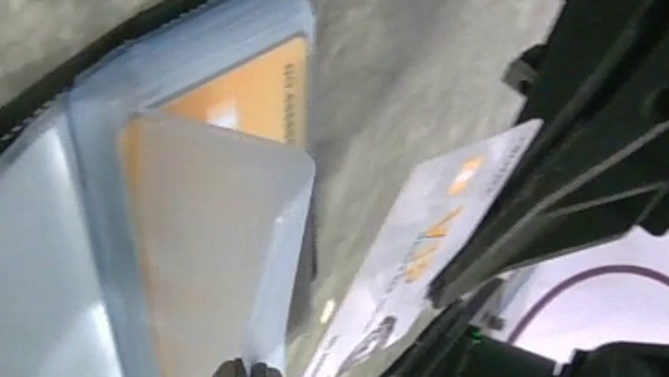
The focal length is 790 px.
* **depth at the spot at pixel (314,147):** 25.1 centimeters.
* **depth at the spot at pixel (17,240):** 13.5 centimeters.
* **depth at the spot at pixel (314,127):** 24.8 centimeters.
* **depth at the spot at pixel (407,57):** 30.3 centimeters.
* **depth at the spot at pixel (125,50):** 15.4 centimeters.
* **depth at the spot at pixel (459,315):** 50.0 centimeters.
